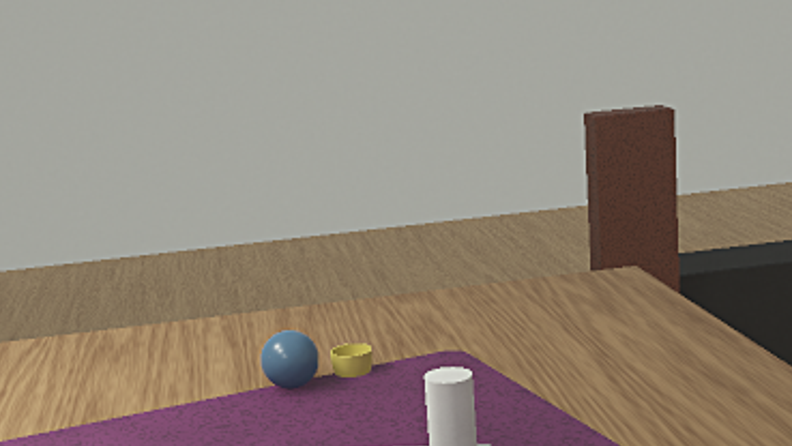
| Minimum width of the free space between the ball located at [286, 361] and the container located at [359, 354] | 0.015 metres |
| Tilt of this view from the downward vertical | 78° |
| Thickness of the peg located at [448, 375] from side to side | 0.027 metres |
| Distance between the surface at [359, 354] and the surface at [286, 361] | 0.065 metres |
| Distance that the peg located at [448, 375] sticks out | 0.067 metres |
